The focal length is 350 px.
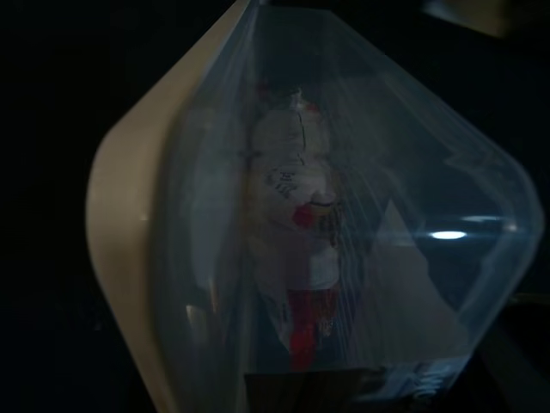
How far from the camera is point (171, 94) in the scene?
0.10 meters

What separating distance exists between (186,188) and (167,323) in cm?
3.7

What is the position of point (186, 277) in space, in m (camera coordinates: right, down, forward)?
(-0.027, 0.021, 0.102)

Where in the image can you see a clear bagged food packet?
(301, 242)

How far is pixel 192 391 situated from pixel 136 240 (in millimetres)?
84

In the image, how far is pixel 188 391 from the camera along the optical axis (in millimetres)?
110

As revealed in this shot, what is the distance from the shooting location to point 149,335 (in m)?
0.08

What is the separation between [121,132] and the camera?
0.275 ft

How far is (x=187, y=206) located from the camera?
0.10 metres

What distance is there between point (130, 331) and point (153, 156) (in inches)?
1.56

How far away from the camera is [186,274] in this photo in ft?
0.34

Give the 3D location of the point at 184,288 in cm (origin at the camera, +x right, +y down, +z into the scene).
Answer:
(-2.7, 2.4, 10.0)

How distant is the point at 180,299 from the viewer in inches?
3.83

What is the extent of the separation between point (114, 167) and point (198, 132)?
1.60 inches

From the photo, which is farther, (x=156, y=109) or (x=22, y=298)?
(x=22, y=298)

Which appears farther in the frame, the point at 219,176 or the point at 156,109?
the point at 219,176

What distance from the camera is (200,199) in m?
0.12

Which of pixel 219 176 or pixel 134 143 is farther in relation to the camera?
pixel 219 176
